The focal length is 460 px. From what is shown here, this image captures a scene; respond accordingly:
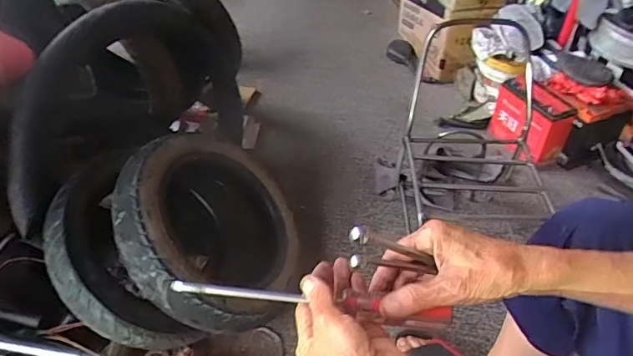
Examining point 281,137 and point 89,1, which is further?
point 281,137

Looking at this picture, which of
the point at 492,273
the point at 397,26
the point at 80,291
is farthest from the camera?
the point at 397,26

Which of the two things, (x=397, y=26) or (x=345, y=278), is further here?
(x=397, y=26)

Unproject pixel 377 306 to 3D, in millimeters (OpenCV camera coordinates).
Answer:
(51, 106, 385)

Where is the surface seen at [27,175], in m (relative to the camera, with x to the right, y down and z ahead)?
(-0.460, -0.005, 0.739)

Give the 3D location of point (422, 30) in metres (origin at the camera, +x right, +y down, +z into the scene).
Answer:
(0.381, -0.528, 1.663)

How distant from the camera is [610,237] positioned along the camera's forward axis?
467 mm

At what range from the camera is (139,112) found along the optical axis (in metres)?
1.107

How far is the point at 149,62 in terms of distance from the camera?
3.393 ft

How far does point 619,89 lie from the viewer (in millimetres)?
1220

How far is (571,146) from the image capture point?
124.5cm

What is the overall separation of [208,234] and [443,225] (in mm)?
663

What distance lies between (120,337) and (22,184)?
285 millimetres

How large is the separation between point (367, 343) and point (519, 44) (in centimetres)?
135.1

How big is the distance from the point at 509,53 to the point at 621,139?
0.391 m

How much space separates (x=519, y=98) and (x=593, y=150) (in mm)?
246

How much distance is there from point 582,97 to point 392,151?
1.662 ft

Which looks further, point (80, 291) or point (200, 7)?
point (200, 7)

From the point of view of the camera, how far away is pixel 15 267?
84.5cm

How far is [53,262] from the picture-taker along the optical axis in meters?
0.710

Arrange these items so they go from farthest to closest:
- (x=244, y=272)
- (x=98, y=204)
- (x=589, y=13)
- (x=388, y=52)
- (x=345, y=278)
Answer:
(x=388, y=52) > (x=589, y=13) > (x=244, y=272) > (x=98, y=204) > (x=345, y=278)

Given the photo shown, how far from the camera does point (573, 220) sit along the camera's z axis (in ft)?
1.608

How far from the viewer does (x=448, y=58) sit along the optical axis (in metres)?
1.569
